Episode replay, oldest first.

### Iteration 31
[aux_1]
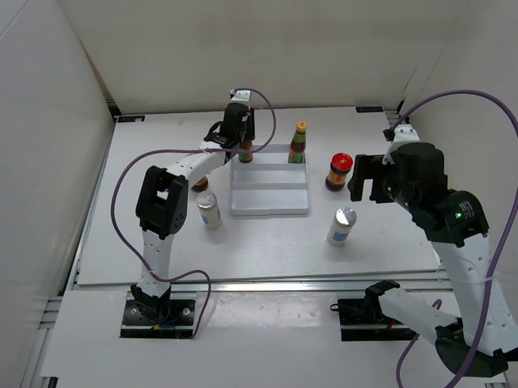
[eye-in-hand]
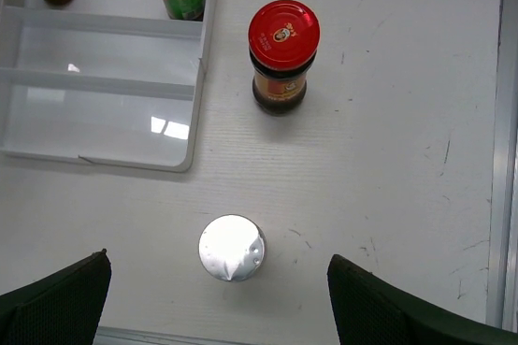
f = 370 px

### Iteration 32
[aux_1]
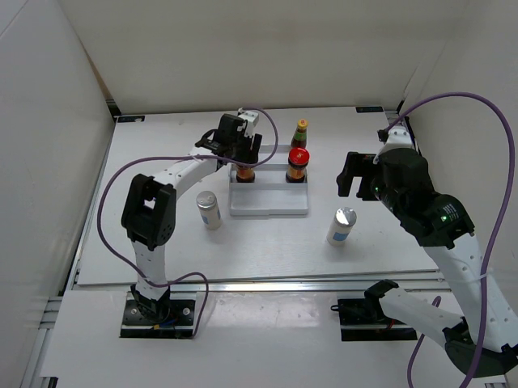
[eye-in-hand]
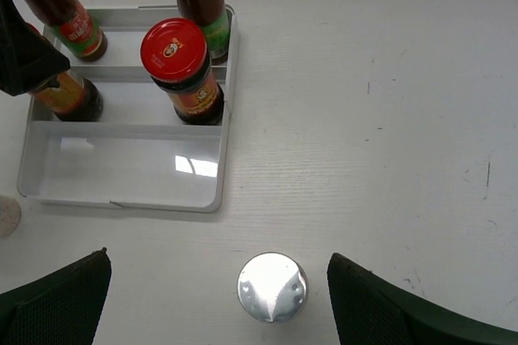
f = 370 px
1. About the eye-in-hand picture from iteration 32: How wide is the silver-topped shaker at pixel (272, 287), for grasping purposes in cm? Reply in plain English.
Around 5.7 centimeters, I'd say.
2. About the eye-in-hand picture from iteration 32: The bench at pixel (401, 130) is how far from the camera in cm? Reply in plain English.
Roughly 44.7 centimeters.
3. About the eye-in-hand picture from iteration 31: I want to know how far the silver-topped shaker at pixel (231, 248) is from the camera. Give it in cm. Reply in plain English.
The silver-topped shaker at pixel (231, 248) sits about 30.7 centimeters away.
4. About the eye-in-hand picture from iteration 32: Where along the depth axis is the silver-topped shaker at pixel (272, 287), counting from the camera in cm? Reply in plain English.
The depth is 29.4 centimeters.
